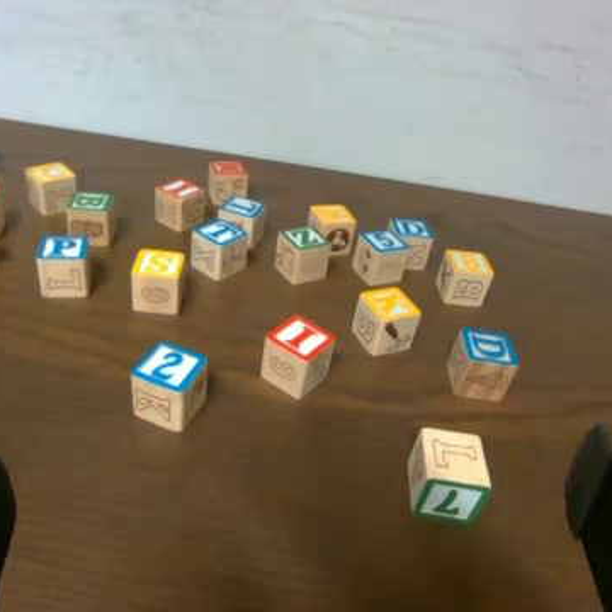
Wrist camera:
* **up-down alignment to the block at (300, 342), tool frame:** Down by 0.077 m.
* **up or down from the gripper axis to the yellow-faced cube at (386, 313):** Down.
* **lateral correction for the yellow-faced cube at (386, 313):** Right.
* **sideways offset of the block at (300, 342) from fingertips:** Right by 0.007 m.
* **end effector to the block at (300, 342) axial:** 0.201 m.
